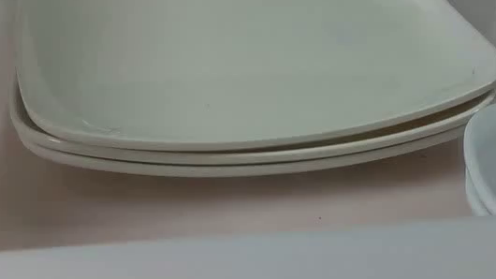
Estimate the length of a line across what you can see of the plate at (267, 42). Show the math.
Real span ≈ 24.0 cm
Edges: (17, 57), (471, 25)
Span in the image = √((471 − 17)² + (57 − 25)²) = 455 px
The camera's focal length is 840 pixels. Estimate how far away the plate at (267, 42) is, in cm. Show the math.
Depth = focal length × real span ÷ span in the image = 840 × 24.0 ÷ 455 = 44.3 cm
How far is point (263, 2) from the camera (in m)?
0.513
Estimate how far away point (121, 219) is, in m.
0.379
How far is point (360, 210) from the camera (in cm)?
38.8
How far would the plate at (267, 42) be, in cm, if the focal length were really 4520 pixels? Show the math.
Depth = focal length × real span ÷ span in the image = 4520 × 24.0 ÷ 455 = 238.4 cm
